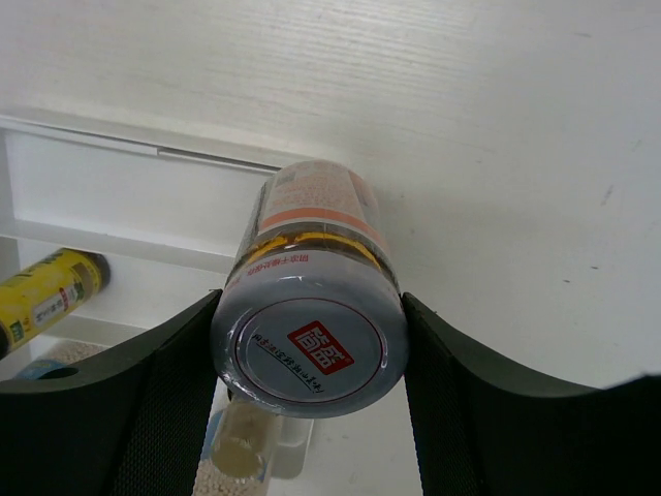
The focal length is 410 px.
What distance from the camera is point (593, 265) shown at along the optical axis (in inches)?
12.05

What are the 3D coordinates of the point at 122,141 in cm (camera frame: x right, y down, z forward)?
(-13.4, -7.3, 25.8)

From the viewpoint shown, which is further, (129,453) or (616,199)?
(616,199)

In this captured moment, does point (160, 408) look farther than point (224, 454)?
No

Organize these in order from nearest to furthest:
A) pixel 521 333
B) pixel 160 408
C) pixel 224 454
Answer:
pixel 160 408, pixel 224 454, pixel 521 333

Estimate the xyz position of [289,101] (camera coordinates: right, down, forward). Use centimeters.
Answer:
(-2.9, -10.6, 28.1)

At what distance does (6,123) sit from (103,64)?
0.241 ft

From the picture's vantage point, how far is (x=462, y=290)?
1.051 ft

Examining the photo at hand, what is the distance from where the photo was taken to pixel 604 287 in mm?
311

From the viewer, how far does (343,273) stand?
4.47 inches

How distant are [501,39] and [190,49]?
0.207 meters

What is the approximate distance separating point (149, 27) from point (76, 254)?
0.564 ft

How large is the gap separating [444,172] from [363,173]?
2.31 inches

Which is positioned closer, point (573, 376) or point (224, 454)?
point (224, 454)

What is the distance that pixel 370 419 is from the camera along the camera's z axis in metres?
0.369

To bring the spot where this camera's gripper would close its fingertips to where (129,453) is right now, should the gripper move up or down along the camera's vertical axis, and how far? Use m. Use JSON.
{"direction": "down", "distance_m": 0.021}

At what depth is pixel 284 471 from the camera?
1.292 ft

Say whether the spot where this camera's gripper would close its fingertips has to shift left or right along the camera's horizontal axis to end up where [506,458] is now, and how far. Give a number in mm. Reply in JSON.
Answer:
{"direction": "right", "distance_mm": 33}

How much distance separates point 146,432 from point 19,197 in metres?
0.318

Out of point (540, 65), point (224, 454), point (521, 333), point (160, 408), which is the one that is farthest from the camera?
point (521, 333)

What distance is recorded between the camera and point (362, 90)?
276mm

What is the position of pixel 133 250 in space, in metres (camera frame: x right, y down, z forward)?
(-0.156, -0.003, 0.318)

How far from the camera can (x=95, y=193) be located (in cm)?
30.6

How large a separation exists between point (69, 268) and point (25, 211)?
72mm

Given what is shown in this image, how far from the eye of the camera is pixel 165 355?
9.2 centimetres

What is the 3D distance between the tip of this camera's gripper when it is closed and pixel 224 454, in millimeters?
95

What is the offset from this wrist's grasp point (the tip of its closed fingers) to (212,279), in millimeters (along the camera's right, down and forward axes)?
(-90, 4, 177)
